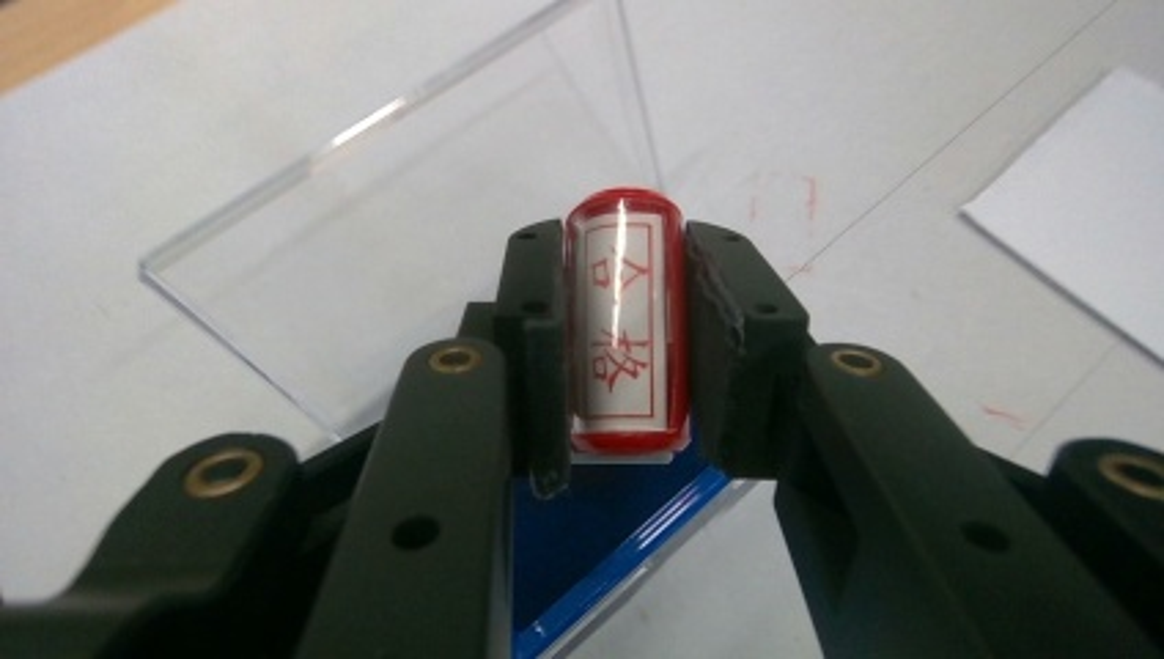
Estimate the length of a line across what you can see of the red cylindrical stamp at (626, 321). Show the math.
Real span ≈ 4.6 cm
Edges: (622, 190), (631, 450)
Apparent span = √((631 − 622)² + (450 − 190)²) = 260 px
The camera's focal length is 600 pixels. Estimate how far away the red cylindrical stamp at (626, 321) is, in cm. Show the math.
Distance from the camera = focal length × real span ÷ apparent span = 600 × 4.6 ÷ 260 = 10.6 cm
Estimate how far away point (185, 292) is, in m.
0.23
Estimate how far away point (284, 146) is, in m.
0.26
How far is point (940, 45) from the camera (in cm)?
25.9
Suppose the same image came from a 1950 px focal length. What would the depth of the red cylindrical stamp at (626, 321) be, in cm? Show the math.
Distance from the camera = focal length × real span ÷ apparent span = 1950 × 4.6 ÷ 260 = 34.5 cm
